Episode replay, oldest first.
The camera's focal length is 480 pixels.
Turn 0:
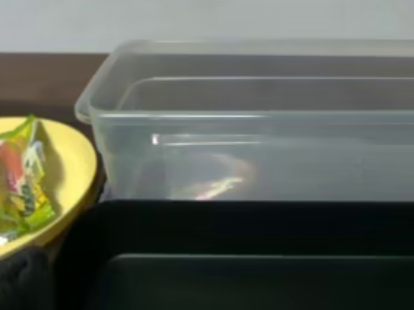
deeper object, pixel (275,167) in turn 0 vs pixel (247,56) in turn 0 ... pixel (247,56) in turn 0
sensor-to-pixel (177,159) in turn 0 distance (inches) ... 12.6
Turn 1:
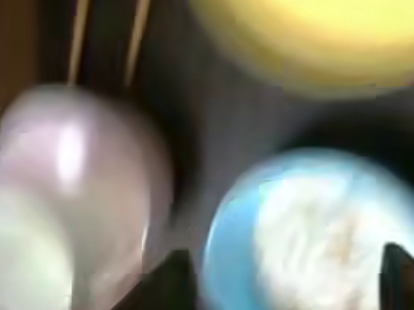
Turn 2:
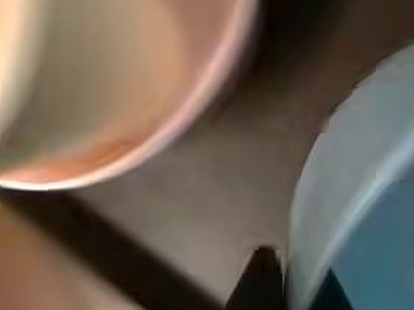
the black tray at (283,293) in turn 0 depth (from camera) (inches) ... 11.6
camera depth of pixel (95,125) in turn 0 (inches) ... 11.9
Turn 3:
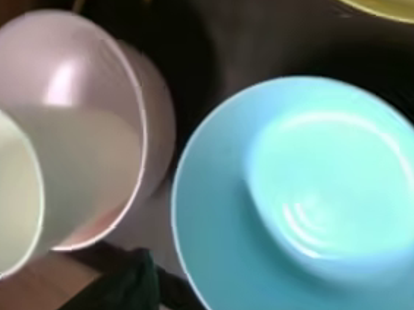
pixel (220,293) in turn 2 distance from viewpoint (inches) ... 6.7
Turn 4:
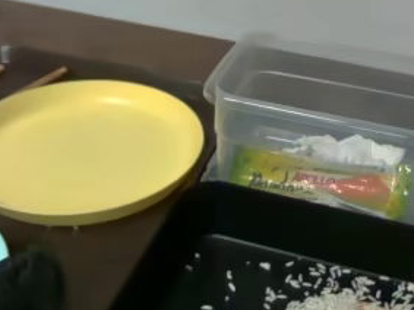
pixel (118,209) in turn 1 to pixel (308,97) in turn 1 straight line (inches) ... 4.9
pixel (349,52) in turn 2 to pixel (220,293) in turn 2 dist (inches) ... 3.7
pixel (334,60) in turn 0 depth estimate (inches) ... 15.5
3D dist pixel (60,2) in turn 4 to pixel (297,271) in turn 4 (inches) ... 21.5
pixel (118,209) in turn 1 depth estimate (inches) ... 11.1
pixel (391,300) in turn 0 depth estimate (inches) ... 11.2
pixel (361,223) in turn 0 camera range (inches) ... 11.8
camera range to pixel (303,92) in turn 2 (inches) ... 6.2
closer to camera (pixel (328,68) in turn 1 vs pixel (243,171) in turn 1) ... pixel (328,68) in turn 1
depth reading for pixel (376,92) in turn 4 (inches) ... 14.8
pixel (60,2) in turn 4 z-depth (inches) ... 27.2
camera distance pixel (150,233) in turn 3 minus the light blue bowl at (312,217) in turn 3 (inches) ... 2.1
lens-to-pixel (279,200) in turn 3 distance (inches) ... 9.5
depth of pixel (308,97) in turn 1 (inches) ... 10.3
